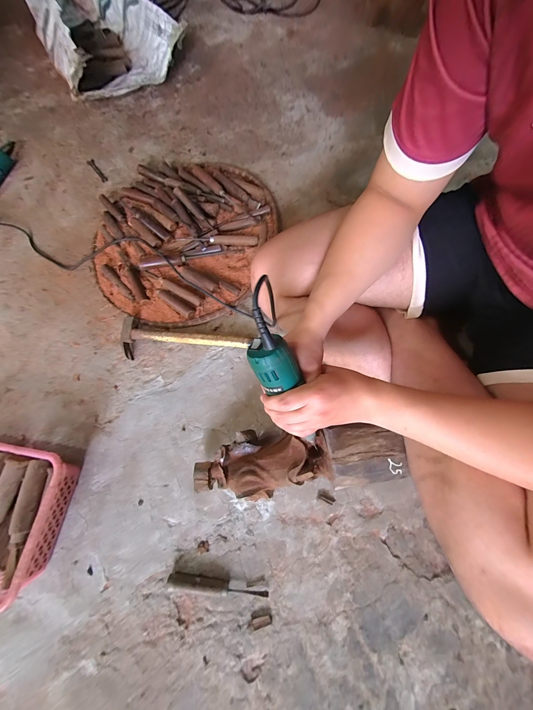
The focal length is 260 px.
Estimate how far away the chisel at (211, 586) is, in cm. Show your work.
Edge pixels: (167, 578), (268, 592)
Physical span parallel to the image plane ~ 17.7 cm
Span in pixels = sqrt((268 - 167)**2 + (592 - 578)**2) = 102 px
Depth = focal length * physical span / span in pixels = 260 * 17.7 / 102 = 45.1 cm
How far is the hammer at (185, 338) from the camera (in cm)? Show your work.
Edge pixels: (122, 325), (248, 348)
Physical span parallel to the image plane ~ 29.1 cm
Span in pixels = sqrt((248 - 122)**2 + (348 - 325)**2) = 128 px
Depth = focal length * physical span / span in pixels = 260 * 29.1 / 128 = 59.1 cm
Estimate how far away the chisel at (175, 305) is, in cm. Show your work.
Edge pixels: (157, 289), (193, 316)
Physical span parallel to the image plane ~ 10.7 cm
Span in pixels = sqrt((193 - 157)**2 + (316 - 289)**2) = 45 px
Depth = focal length * physical span / span in pixels = 260 * 10.7 / 45 = 61.8 cm
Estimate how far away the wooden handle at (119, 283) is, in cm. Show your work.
Edge pixels: (101, 266), (134, 300)
Physical span parallel to the image plane ~ 12.1 cm
Span in pixels = sqrt((134 - 101)**2 + (300 - 266)**2) = 47 px
Depth = focal length * physical span / span in pixels = 260 * 12.1 / 47 = 66.9 cm
